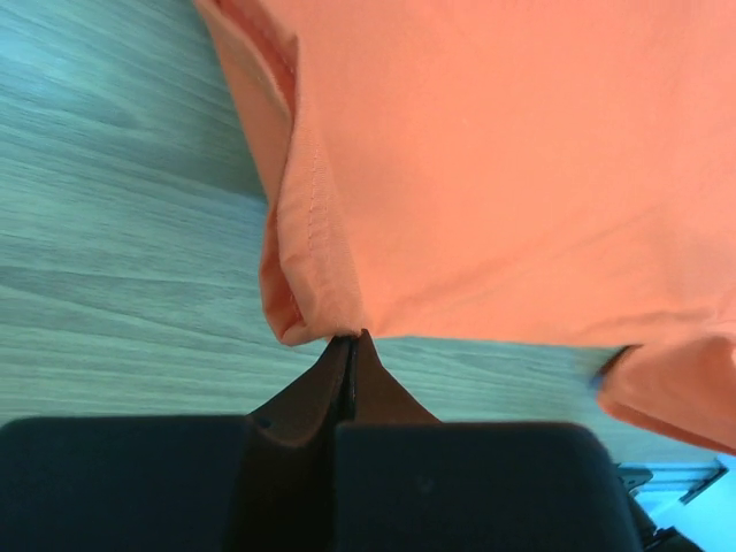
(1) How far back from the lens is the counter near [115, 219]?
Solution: 0.164 m
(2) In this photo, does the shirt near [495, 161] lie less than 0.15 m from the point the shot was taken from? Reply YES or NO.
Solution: NO
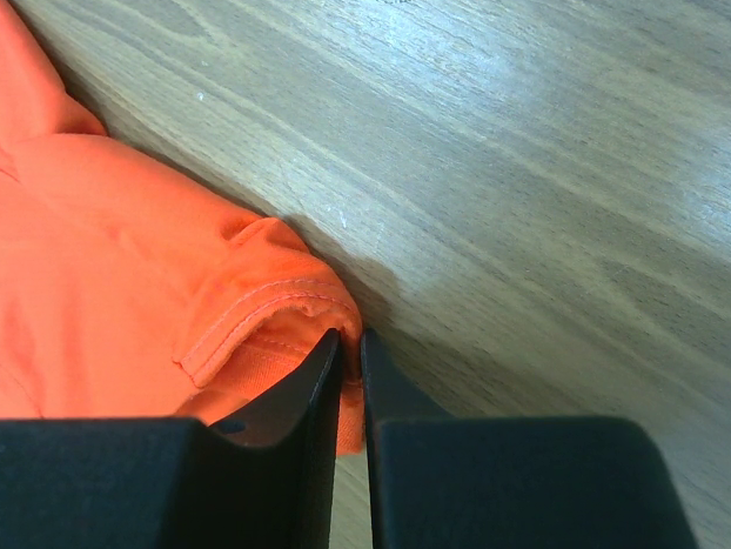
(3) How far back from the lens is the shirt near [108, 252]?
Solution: 0.188 m
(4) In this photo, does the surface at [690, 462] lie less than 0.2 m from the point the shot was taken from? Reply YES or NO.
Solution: YES
